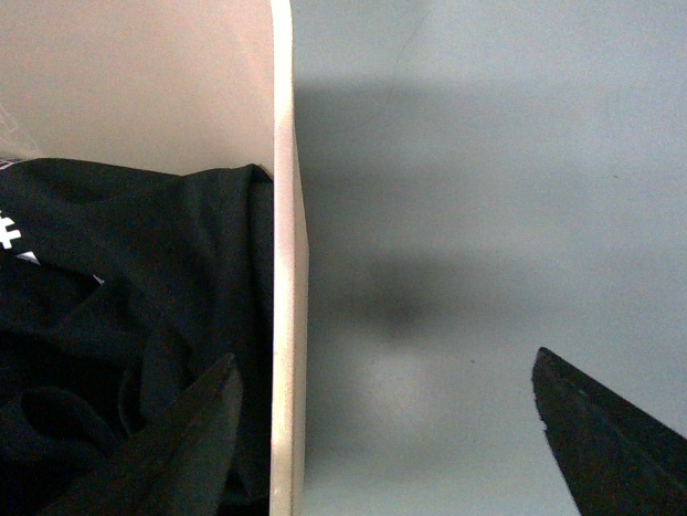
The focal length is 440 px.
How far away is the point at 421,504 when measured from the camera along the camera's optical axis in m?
0.27

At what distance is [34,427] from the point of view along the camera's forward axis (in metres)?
0.21

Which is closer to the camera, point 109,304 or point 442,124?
point 109,304

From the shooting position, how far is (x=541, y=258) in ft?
0.96

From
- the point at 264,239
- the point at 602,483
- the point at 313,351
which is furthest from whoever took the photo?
the point at 313,351

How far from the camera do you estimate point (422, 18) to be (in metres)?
0.31

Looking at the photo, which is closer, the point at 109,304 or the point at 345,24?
the point at 109,304

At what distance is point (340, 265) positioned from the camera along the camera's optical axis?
0.29m

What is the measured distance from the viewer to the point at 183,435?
0.07 m

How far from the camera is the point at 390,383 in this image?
28.2 cm

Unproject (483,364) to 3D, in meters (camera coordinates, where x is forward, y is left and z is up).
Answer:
(0.285, -0.091, -0.069)

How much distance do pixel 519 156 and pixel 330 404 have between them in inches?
8.27

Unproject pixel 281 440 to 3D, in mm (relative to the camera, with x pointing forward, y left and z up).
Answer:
(85, 12, -36)

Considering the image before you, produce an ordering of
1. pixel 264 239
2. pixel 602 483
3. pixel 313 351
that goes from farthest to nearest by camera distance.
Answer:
1. pixel 313 351
2. pixel 264 239
3. pixel 602 483

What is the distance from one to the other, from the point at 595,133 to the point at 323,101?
0.627 feet

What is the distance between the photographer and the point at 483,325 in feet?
0.94

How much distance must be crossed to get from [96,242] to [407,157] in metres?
0.20

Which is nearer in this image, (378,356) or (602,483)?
(602,483)

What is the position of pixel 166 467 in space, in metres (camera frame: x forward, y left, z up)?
(0.066, 0.027, -0.032)

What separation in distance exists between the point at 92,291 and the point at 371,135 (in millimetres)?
198

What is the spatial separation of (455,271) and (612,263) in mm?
107

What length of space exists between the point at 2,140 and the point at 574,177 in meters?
0.34

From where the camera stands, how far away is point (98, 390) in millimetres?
232
